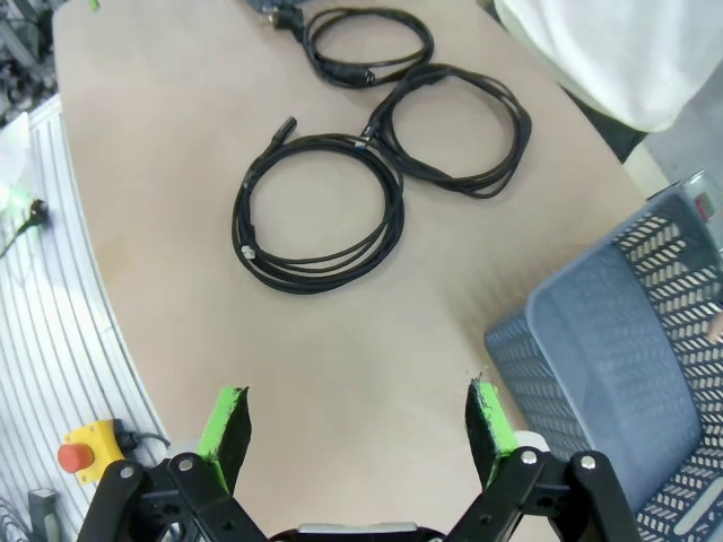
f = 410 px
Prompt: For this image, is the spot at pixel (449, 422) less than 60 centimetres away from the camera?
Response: Yes.

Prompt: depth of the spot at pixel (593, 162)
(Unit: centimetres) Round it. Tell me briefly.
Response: The z-distance from the camera to the spot at pixel (593, 162) is 43 centimetres.

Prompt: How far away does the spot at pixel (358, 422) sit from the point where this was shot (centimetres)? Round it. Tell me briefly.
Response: The spot at pixel (358, 422) is at a depth of 35 centimetres.

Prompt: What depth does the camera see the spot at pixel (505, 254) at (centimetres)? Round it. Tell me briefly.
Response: Along the camera's viewing axis, the spot at pixel (505, 254) is 39 centimetres out.

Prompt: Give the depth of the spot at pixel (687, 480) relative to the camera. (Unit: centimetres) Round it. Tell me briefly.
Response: The range from the camera to the spot at pixel (687, 480) is 30 centimetres.

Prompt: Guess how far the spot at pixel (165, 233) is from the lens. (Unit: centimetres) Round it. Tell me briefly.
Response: The z-distance from the camera to the spot at pixel (165, 233) is 39 centimetres.

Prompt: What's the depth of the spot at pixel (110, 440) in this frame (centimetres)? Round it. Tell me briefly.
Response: The distance between the lens and the spot at pixel (110, 440) is 43 centimetres.

